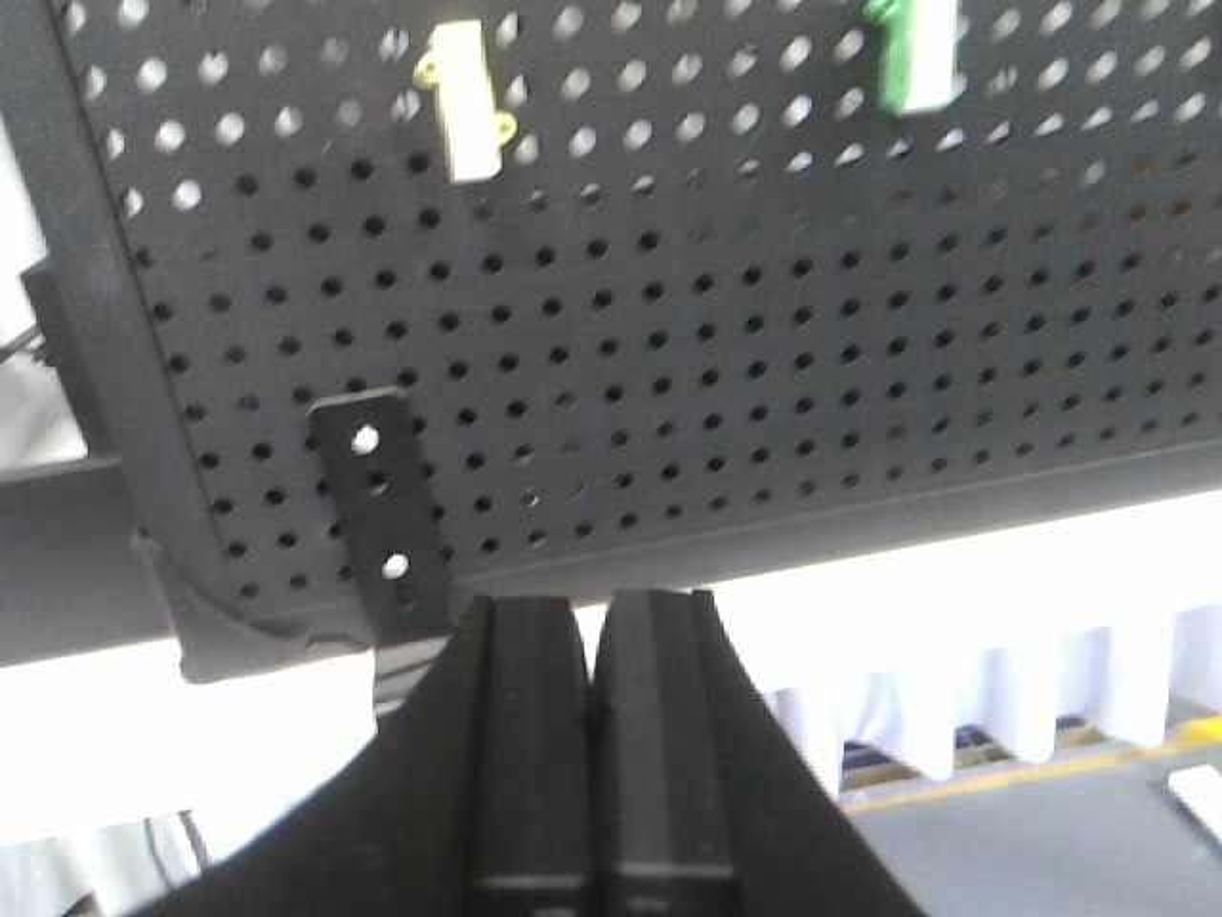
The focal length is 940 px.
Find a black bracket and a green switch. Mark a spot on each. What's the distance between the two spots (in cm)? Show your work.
Black bracket: at (384, 507), depth: about 30.5 cm
Green switch: at (911, 50), depth: about 26.1 cm
Offset in the image plane: about 20.2 cm
Depth offset = 30.5 - 26.1 = 4.4 cm
Total distance = sqrt(offset in the image plane^2 + depth offset^2) = sqrt(20.2^2 + 4.4^2) = 20.7 cm
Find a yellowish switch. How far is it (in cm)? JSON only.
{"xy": [464, 117], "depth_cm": 25.4}
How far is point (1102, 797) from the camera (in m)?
1.297
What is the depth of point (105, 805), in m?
0.305
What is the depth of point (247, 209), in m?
0.268
